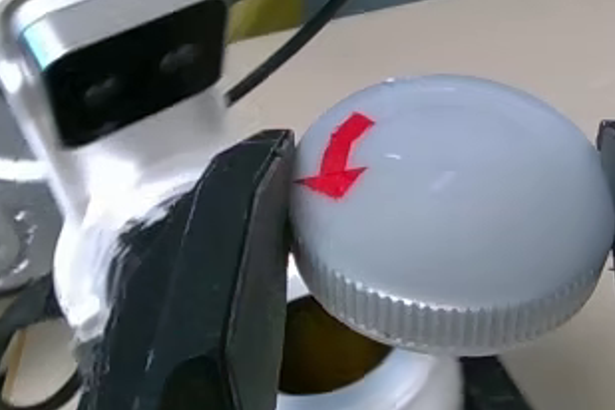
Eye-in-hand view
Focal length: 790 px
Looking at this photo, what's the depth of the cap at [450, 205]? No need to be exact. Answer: It's 11 cm away.
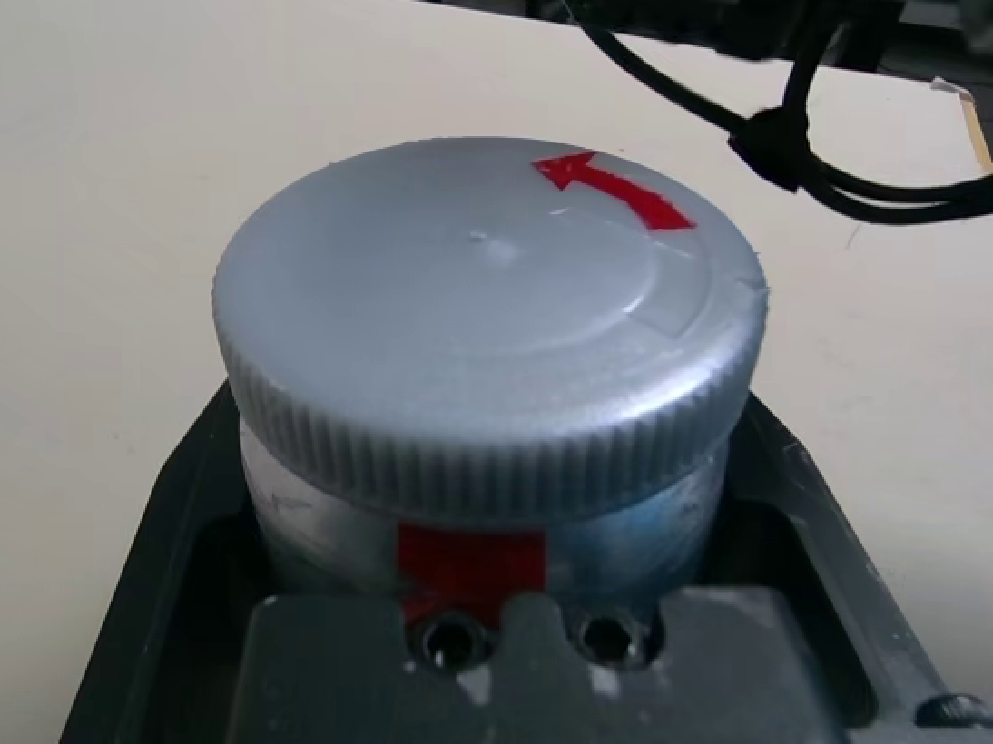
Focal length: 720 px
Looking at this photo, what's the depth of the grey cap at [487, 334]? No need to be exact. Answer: It's 7 cm away.
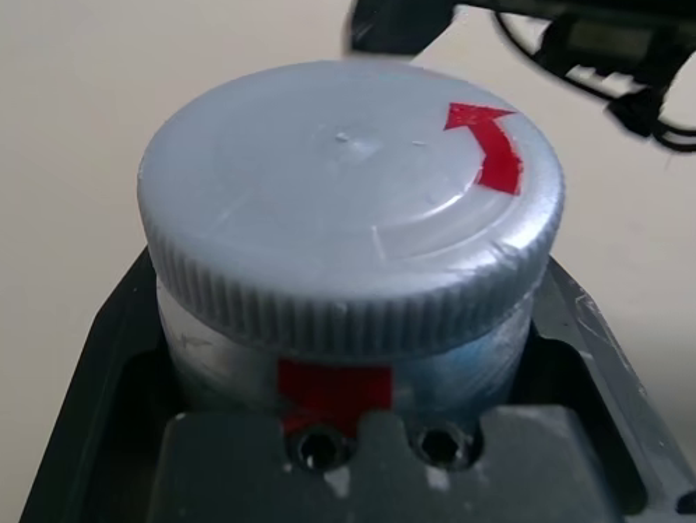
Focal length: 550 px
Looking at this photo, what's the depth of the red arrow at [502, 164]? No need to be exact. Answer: It's 7 cm away.
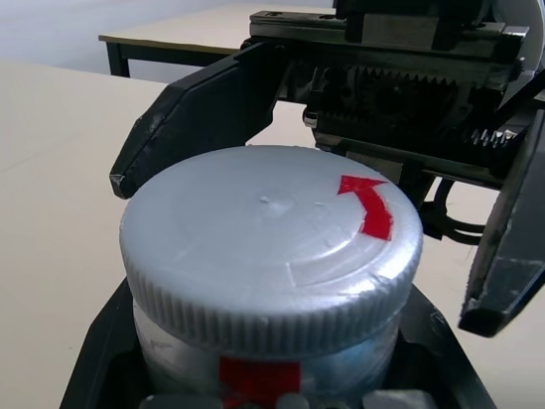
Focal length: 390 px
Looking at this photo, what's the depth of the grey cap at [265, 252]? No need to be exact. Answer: It's 7 cm away.
